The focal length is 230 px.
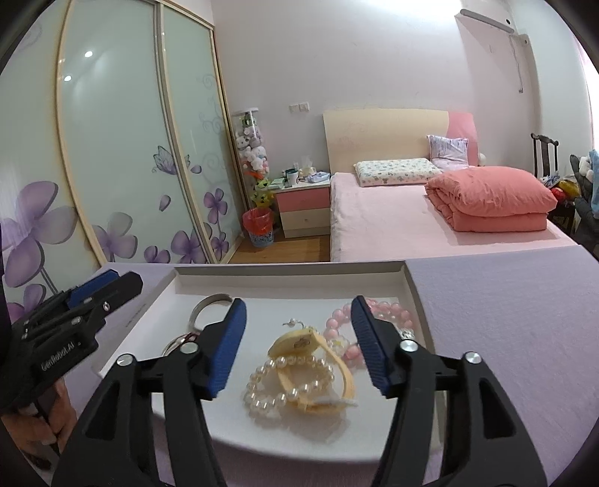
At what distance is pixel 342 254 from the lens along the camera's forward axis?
922mm

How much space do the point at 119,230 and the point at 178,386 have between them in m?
1.17

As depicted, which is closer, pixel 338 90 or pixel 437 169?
pixel 437 169

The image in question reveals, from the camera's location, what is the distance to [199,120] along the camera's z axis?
4.936ft

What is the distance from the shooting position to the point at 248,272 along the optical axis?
0.30 m

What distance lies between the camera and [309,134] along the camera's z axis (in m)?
1.95

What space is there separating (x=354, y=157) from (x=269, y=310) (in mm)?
1920

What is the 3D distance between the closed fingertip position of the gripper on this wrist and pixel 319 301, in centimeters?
14.0

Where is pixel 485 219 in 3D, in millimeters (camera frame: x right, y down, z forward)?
(861, -109, 806)

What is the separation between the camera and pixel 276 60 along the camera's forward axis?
5.340ft

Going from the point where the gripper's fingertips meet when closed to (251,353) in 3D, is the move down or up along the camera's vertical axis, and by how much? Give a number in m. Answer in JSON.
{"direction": "down", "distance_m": 0.073}

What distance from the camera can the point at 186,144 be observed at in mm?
1368

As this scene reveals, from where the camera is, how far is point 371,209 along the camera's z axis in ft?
4.12

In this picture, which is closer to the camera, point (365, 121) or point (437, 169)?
point (437, 169)

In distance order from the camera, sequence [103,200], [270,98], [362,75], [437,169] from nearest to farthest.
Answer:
[103,200] < [437,169] < [362,75] < [270,98]

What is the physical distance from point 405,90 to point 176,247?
2252 millimetres

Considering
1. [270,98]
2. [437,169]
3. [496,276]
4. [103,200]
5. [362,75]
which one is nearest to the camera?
[496,276]

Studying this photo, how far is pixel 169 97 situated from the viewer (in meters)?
1.09

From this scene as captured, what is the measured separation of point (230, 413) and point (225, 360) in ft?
0.41

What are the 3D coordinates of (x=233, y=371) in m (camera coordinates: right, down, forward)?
(-0.062, 0.123, 0.191)

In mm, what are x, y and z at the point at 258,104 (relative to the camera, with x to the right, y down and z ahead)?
(-379, -1295, 1861)

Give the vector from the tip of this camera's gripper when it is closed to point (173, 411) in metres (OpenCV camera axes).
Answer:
(-0.036, 0.010, -0.086)

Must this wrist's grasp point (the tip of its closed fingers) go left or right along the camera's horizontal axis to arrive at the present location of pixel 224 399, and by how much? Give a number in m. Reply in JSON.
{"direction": "left", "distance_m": 0.067}

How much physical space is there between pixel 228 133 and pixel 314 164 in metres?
0.88

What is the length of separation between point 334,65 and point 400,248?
69.26 inches

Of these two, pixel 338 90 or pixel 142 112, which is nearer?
pixel 142 112

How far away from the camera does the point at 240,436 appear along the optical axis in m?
0.13
